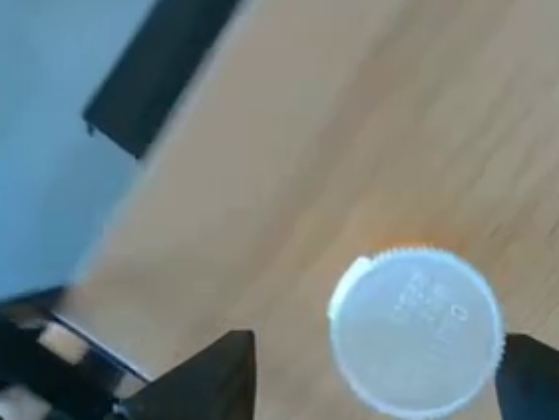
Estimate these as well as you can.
Prompt: Give me the range from the camera to the point at (283, 144).
Response: The point at (283, 144) appears at a camera distance of 6.3 inches.

Prompt: What's nearer the camera in this picture, the point at (406, 36) or the point at (138, 409)?
Response: Between the point at (406, 36) and the point at (138, 409), the one more in the foreground is the point at (138, 409).

Prompt: Tell me how far into the scene the point at (197, 160) sits, measured from the camera.
Response: The point at (197, 160) lies at roughly 6.5 inches from the camera.

Prompt: What's the distance from my viewpoint to the point at (476, 32)?
Response: Relative to the camera, the point at (476, 32) sits at a depth of 6.0 inches.

